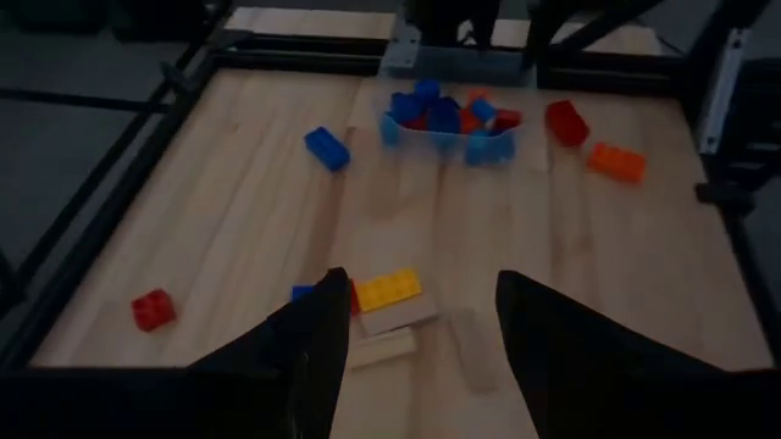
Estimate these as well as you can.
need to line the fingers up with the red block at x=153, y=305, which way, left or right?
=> left
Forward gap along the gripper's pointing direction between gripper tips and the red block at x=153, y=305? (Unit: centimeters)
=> 25.4
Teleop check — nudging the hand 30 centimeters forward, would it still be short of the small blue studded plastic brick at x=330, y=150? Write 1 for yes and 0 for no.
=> 1
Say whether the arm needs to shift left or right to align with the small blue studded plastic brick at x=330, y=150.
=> left
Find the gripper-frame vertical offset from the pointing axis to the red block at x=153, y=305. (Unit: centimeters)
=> down 16.3
